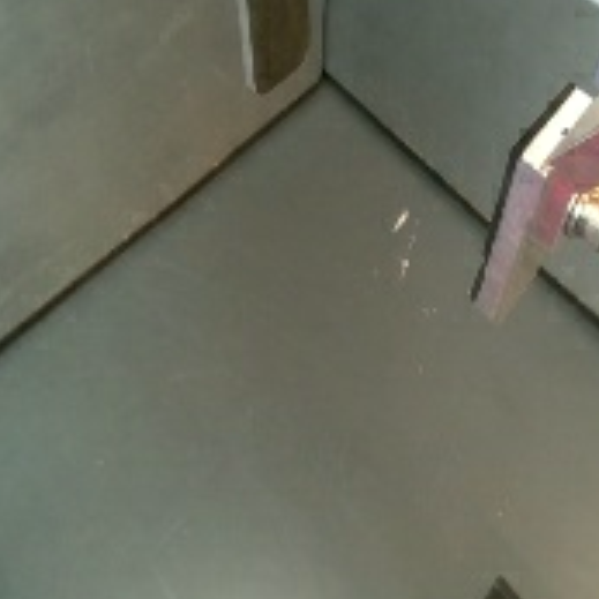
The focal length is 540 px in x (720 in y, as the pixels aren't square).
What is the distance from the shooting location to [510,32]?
12.57 inches

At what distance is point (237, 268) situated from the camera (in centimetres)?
36.2

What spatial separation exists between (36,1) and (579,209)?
0.34 m

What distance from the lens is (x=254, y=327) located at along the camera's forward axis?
34.2 cm

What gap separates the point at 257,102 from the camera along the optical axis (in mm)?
408

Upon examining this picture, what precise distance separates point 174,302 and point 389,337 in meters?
0.14

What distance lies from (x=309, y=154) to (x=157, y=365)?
161 mm

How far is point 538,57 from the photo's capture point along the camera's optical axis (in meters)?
0.31

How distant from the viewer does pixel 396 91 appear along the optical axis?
0.39m

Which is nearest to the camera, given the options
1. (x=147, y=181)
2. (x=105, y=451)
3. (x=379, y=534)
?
(x=379, y=534)

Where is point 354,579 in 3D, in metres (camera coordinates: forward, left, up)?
(0.274, -0.028, -0.105)

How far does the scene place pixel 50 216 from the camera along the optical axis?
1.141ft

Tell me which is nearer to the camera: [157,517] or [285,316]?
[157,517]

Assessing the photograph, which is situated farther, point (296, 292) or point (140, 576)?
point (296, 292)

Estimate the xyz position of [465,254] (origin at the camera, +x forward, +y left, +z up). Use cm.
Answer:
(35.6, -11.2, 2.3)

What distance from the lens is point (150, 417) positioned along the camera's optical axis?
0.32 meters

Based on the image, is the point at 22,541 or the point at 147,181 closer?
the point at 22,541

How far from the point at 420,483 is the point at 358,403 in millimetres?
49

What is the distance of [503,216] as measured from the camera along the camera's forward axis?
0.373 feet

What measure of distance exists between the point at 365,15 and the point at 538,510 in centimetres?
28.0

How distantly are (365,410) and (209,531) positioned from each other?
0.320 feet

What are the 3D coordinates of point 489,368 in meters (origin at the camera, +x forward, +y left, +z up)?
(0.318, -0.114, -0.031)

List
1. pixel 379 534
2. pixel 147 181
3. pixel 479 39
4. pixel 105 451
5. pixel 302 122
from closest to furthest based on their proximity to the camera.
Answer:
pixel 379 534, pixel 105 451, pixel 479 39, pixel 147 181, pixel 302 122
